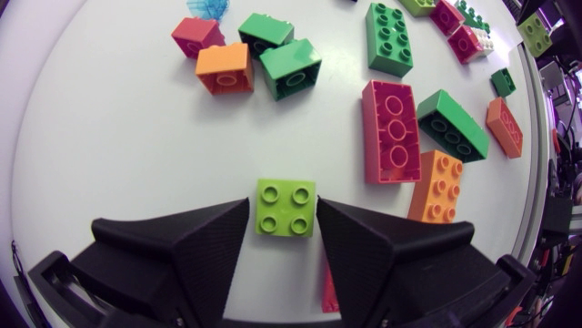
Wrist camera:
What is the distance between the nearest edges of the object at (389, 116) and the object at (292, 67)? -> 0.03 m
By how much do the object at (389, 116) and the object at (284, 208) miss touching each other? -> 0.03 m
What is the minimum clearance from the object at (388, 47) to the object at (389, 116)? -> 0.02 m
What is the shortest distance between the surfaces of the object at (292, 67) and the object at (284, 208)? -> 0.05 m
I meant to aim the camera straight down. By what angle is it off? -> 6 degrees
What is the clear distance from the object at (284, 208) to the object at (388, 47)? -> 0.09 m
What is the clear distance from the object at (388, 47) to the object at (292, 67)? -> 0.04 m
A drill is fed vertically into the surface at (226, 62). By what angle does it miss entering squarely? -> 2 degrees
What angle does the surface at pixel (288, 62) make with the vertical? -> 90 degrees
